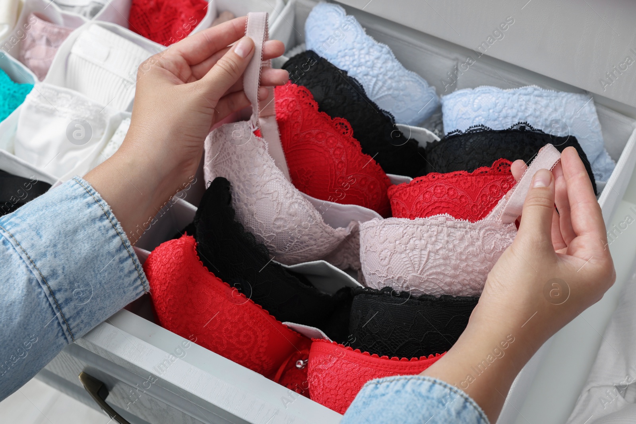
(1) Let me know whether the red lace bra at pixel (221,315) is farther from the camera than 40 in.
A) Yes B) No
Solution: B
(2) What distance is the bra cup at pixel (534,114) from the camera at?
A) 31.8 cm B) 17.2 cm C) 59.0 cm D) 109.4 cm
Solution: C
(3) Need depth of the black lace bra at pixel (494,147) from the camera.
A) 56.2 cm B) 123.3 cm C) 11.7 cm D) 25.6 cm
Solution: A
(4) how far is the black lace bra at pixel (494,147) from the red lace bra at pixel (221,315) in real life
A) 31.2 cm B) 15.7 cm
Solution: A
